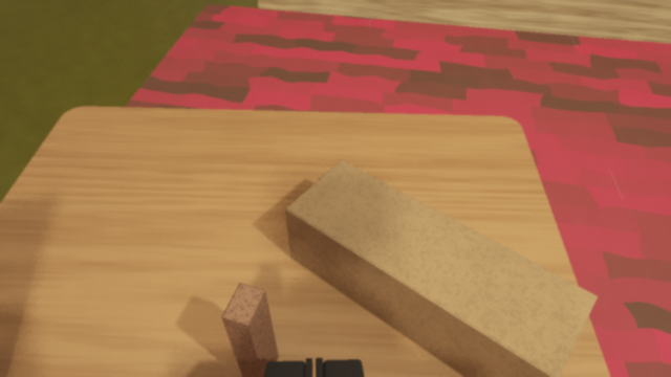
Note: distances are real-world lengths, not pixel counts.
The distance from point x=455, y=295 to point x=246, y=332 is 8cm.
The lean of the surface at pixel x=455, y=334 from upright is 0°.
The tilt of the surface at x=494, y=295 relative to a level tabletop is 0°.
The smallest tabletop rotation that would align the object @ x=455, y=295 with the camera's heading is 52°.
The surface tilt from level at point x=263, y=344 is 90°.
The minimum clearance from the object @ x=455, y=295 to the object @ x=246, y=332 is 4cm.
